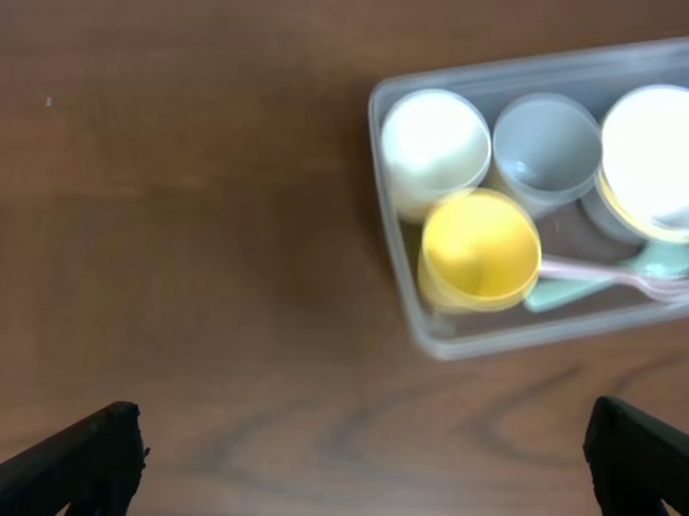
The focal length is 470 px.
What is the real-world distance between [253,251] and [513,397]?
0.235 meters

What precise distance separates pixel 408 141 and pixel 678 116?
0.222m

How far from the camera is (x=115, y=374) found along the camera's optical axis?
355 millimetres

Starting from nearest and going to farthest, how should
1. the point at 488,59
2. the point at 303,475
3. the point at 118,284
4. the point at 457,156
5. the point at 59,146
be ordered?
the point at 457,156
the point at 303,475
the point at 118,284
the point at 59,146
the point at 488,59

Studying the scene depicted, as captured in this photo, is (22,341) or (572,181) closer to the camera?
(572,181)

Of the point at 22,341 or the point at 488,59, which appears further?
the point at 488,59

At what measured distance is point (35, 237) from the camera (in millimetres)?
383

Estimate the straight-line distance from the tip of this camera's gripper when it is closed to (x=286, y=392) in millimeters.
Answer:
272

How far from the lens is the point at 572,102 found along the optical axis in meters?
0.322

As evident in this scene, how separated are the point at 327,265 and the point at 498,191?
144mm

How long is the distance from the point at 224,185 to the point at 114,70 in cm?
15.6

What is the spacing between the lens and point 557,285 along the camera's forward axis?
374 millimetres

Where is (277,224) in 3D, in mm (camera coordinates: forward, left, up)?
(390, 55, 28)

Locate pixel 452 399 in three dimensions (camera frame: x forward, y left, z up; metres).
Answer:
(0.355, -0.083, -0.108)

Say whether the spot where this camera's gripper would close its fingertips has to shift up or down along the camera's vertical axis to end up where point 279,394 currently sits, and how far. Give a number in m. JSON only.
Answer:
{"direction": "down", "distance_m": 0.070}

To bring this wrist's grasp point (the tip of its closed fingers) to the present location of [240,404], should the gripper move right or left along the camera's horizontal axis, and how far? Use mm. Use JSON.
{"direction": "left", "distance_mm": 79}

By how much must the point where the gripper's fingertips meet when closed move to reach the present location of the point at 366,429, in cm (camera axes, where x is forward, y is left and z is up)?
(25.3, -1.5, -9.5)

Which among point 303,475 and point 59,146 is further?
point 59,146

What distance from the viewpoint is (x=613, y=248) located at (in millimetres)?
389

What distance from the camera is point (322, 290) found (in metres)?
0.376

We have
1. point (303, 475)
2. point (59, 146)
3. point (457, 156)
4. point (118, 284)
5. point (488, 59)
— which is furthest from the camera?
point (488, 59)

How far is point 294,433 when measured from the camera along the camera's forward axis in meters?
0.346

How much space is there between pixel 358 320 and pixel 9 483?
0.312m

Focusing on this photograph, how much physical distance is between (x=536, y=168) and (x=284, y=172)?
20.4cm

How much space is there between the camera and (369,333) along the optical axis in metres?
0.367

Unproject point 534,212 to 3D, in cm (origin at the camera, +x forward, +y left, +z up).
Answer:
(33.8, -13.9, 3.3)

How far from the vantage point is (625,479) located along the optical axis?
0.081m
